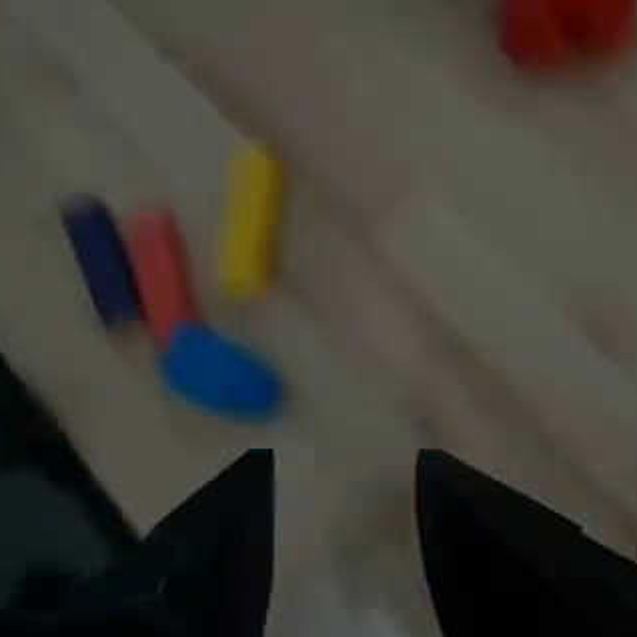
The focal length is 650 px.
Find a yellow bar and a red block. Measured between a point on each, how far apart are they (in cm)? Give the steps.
Yellow bar: pixel (253, 209), depth ≈ 34.5 cm
Red block: pixel (155, 241), depth ≈ 36.0 cm
Gap across the image ≈ 5.7 cm
Depth gap = 36.0 − 34.5 = 1.5 cm
Total distance = √(gap across the image² + depth gap²) = √(5.7² + 1.5²) = 5.9 cm
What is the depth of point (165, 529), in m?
0.076
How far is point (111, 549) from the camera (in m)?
0.367
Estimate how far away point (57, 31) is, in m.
0.406
